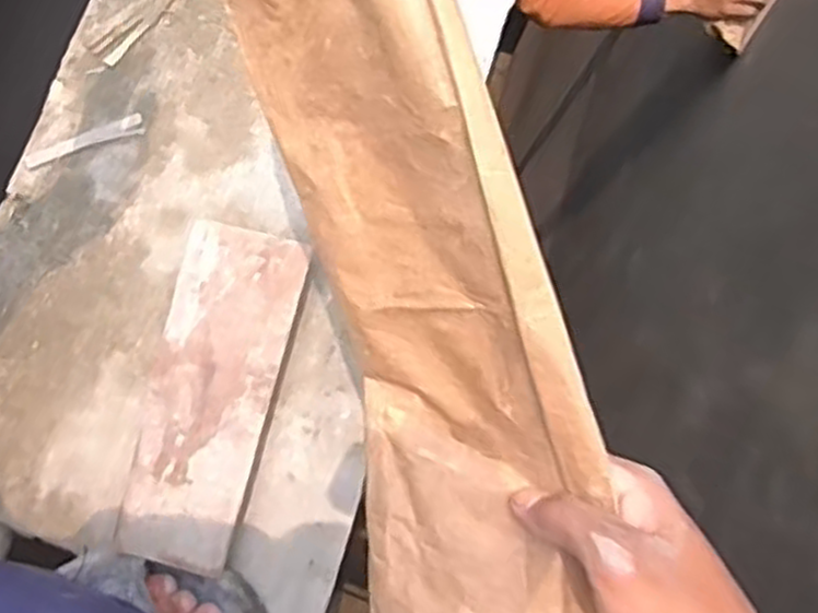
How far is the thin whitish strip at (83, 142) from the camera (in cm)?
66.1
